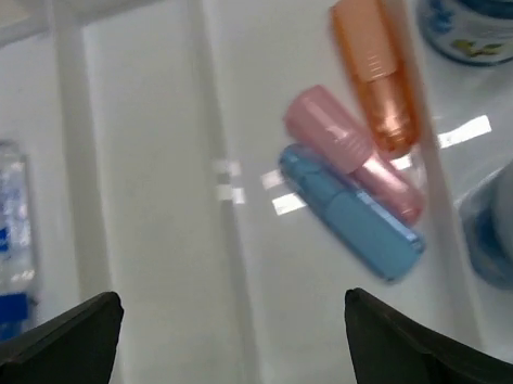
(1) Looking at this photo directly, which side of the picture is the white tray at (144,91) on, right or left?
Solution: left
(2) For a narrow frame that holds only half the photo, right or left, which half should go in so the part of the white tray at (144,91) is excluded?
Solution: right
